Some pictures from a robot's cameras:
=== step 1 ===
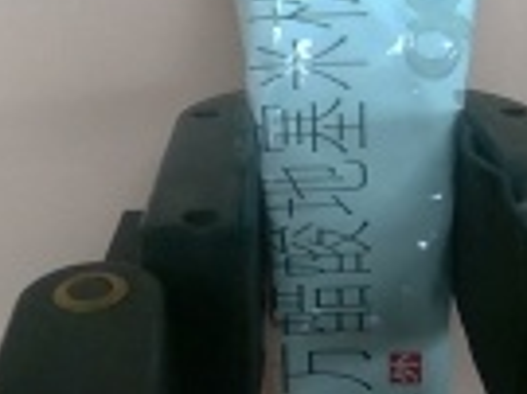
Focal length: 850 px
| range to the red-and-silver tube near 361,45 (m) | 0.086 |
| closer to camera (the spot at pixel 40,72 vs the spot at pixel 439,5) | spot at pixel 439,5 |
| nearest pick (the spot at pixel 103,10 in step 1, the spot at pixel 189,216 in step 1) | spot at pixel 189,216 in step 1 |
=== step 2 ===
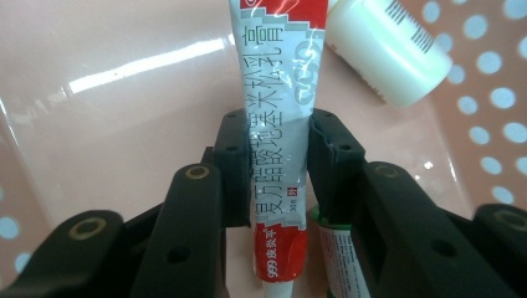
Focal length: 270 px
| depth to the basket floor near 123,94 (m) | 0.126 |
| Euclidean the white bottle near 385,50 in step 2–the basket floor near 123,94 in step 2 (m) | 0.119 |
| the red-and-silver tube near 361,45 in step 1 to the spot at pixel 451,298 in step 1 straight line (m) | 0.032 |
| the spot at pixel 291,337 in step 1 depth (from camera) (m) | 0.100 |
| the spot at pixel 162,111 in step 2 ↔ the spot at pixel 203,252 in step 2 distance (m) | 0.093 |
